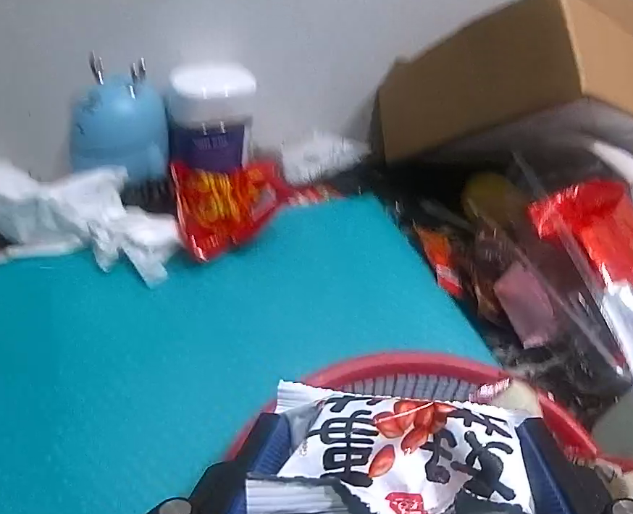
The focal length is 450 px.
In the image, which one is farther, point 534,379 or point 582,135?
point 582,135

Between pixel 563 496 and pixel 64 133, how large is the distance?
1.355 ft

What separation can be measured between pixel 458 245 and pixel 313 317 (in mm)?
150

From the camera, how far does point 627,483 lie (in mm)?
128

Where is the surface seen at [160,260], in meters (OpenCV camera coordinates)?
(-0.106, 0.000, 0.290)

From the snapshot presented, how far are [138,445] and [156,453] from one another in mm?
11

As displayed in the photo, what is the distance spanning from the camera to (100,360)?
0.785 feet

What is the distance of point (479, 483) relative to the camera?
8.5 cm

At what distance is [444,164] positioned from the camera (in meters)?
0.421

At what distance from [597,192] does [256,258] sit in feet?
0.895

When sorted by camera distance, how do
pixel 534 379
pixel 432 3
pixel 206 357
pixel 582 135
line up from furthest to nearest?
pixel 432 3
pixel 582 135
pixel 534 379
pixel 206 357

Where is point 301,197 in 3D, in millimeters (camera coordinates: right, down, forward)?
(-14, -52, 385)

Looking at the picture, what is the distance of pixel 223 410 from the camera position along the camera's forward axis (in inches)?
9.02

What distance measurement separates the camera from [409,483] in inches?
3.46

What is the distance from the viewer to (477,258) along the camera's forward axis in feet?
1.135

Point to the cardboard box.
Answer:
(545, 65)

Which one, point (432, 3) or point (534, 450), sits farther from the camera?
point (432, 3)

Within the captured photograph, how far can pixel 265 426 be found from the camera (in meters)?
0.105
